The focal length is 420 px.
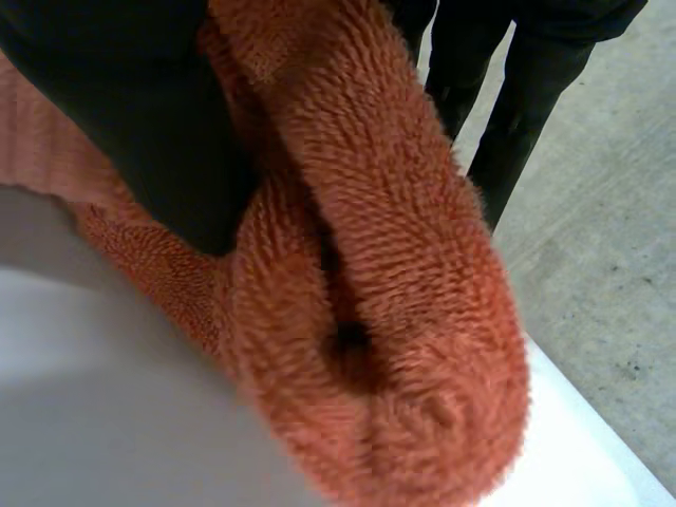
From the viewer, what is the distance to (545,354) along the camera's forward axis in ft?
1.982

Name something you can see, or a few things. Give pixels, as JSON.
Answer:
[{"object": "towel", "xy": [401, 317]}]
